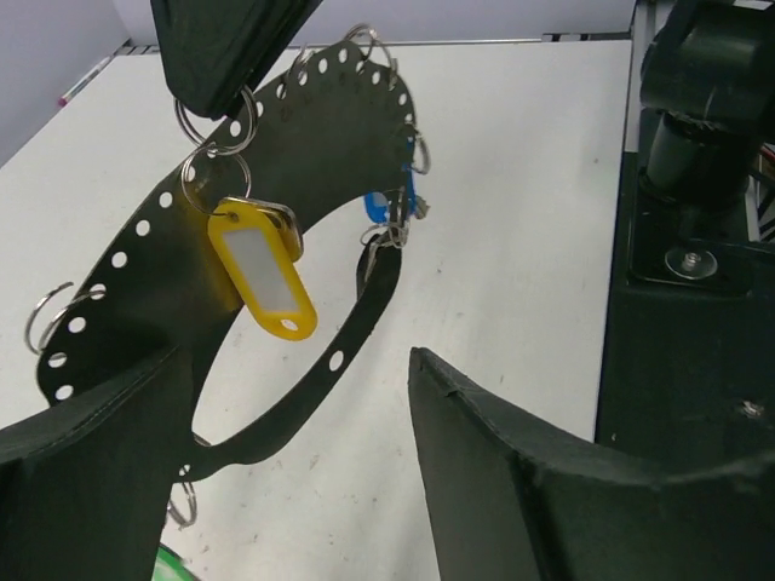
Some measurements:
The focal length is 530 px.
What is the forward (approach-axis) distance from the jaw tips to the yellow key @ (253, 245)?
Roughly 0.020 m

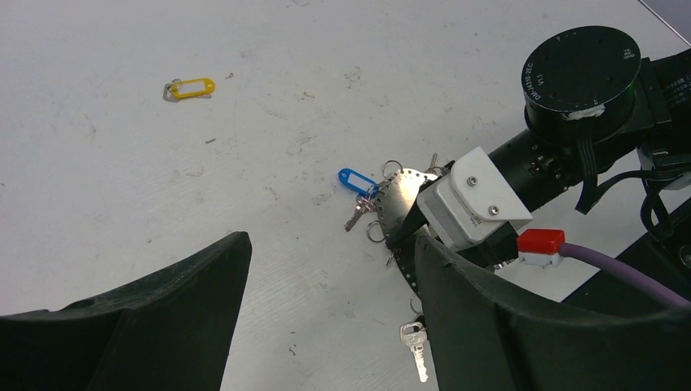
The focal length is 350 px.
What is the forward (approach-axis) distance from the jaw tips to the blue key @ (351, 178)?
Roughly 0.184 m

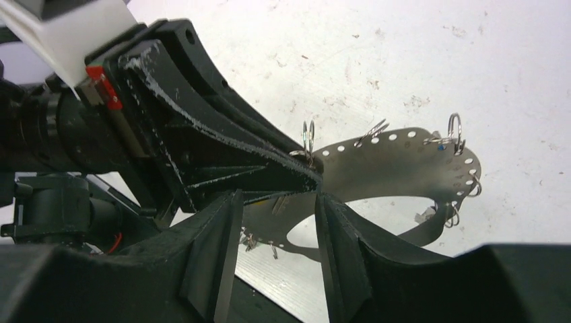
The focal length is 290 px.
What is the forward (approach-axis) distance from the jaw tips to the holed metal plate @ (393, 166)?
Roughly 0.024 m

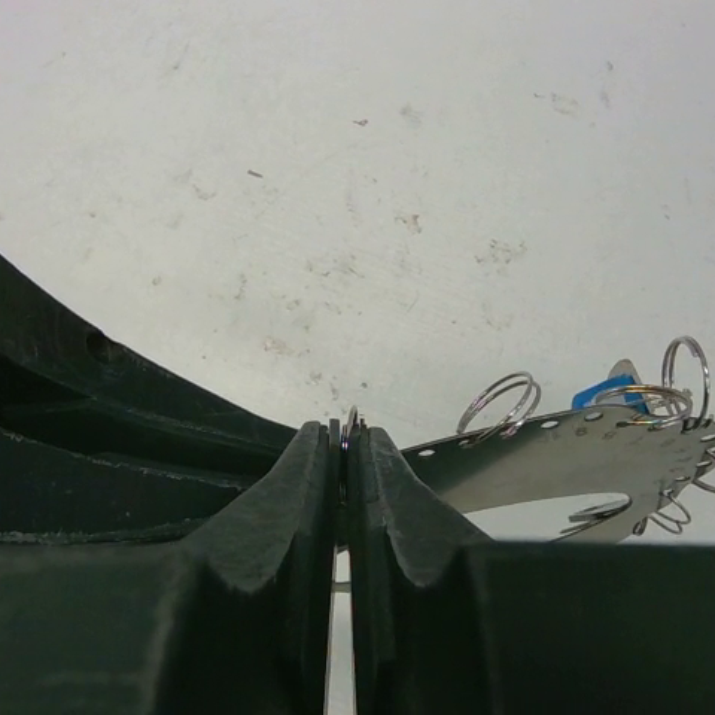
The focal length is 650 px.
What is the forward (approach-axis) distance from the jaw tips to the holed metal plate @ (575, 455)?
Roughly 0.005 m

